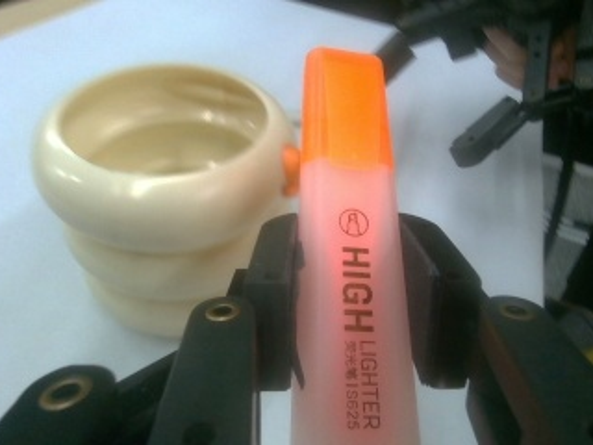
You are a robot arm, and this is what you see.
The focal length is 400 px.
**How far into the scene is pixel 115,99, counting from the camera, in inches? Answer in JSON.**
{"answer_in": 7.1}

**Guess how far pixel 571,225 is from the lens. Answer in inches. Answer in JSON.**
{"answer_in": 39.2}

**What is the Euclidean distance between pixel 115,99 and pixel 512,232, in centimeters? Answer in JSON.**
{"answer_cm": 25.6}

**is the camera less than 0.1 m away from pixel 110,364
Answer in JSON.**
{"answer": false}

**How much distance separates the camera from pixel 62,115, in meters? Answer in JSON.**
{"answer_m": 0.153}

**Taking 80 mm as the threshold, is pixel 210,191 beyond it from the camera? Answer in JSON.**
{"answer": true}

